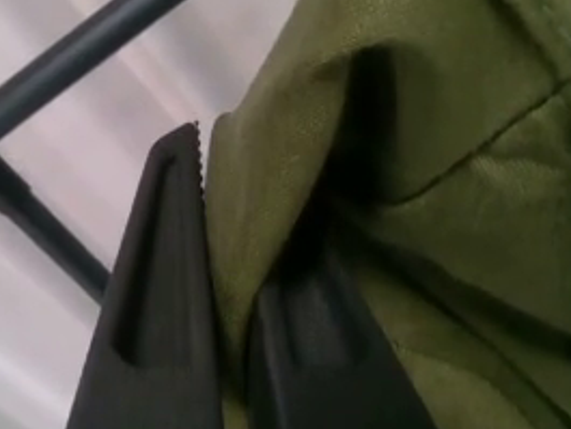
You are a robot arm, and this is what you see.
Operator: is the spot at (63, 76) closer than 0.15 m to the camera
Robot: no
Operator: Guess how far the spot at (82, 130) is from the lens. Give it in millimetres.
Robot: 1120 mm
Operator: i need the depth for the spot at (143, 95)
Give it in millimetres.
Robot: 1125 mm
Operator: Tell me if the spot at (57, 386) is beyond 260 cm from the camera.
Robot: no
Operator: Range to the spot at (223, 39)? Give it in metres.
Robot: 1.124 m
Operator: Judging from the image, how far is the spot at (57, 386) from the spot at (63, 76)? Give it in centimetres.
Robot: 111.1 cm
